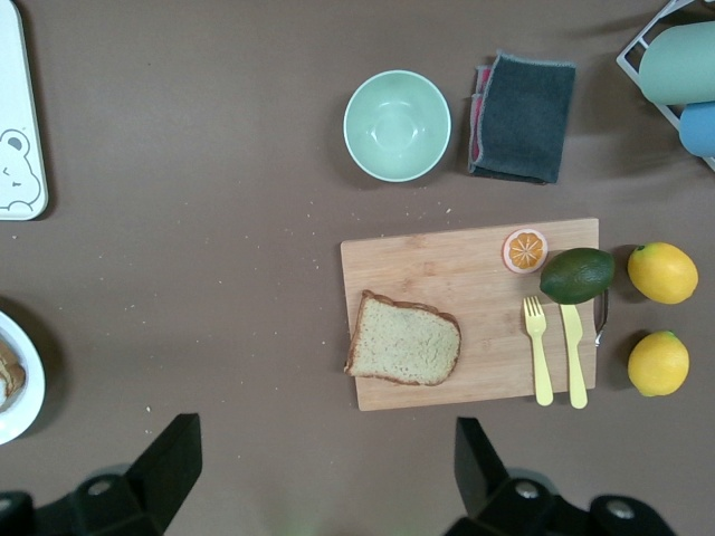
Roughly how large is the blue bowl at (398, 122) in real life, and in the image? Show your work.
Real size ≈ 12.2 cm
Edges: (397, 70), (397, 181)
Apparent size = 181 − 70 = 111 px
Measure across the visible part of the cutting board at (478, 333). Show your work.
Real size ≈ 23.7 cm
Edges: (469, 229), (484, 398)
Apparent size = √((484 − 469)² + (398 − 229)²) = 170 px
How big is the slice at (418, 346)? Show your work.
Real size ≈ 13.9 cm
Edges: (354, 331), (457, 356)
Apparent size = √((457 − 354)² + (356 − 331)²) = 106 px
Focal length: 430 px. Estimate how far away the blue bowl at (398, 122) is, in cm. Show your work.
Distance = focal length × real size ÷ apparent size = 430 × 12.2 ÷ 111 = 47.3 cm
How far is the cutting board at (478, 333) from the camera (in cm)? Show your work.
Distance = focal length × real size ÷ apparent size = 430 × 23.7 ÷ 170 = 59.9 cm
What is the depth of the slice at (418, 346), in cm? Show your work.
Distance = focal length × real size ÷ apparent size = 430 × 13.9 ÷ 106 = 56.4 cm
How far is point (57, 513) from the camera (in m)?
0.10
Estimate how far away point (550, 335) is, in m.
0.58
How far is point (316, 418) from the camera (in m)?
0.62
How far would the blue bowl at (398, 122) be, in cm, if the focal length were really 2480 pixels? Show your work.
Distance = focal length × real size ÷ apparent size = 2480 × 12.2 ÷ 111 = 272.6 cm
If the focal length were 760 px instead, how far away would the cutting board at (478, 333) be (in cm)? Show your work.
Distance = focal length × real size ÷ apparent size = 760 × 23.7 ÷ 170 = 106.0 cm
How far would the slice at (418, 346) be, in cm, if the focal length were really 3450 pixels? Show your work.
Distance = focal length × real size ÷ apparent size = 3450 × 13.9 ÷ 106 = 452.4 cm
